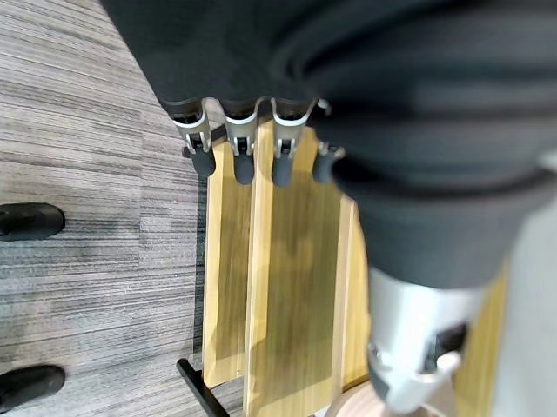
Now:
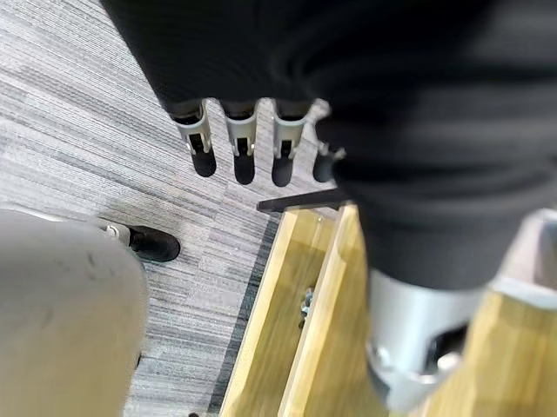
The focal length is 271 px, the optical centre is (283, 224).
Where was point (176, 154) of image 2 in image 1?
[70, 113]
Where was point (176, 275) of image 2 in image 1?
[119, 244]
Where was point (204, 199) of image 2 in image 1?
[122, 157]
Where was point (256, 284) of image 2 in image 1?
[203, 230]
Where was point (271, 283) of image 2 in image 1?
[216, 226]
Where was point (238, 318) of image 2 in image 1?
[197, 266]
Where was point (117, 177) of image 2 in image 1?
[11, 155]
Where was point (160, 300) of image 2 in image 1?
[112, 272]
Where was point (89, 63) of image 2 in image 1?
out of view
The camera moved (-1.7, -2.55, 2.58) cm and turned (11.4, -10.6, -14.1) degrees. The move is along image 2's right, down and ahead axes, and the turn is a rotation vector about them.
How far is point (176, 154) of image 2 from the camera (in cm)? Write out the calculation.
In image 1: (70, 113)
Lens distortion: small
Without the rotation = (70, 113) rotated by (-11.4, 10.6, 14.1) degrees = (173, 145)
Disparity in y = 145 − 154 = -9 px, too small to triangulate
Estimated depth ≈ 58.5 cm
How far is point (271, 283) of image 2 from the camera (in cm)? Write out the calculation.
In image 1: (216, 226)
Lens distortion: small
Without the rotation = (216, 226) rotated by (-11.4, 10.6, 14.1) degrees = (261, 269)
Disparity in y = 269 − 283 = -14 px
Pixels from centre = 269 − 224 = 45 px
Depth = (focal length × move down − pixels from centre × move ahead) ÷ disparity = (271 × (-2.55) − 45 × 2.58) ÷ (-14) = (-691.05 − 116.1) ÷ (-14) = -807.15 ÷ (-14) = 57.7 cm
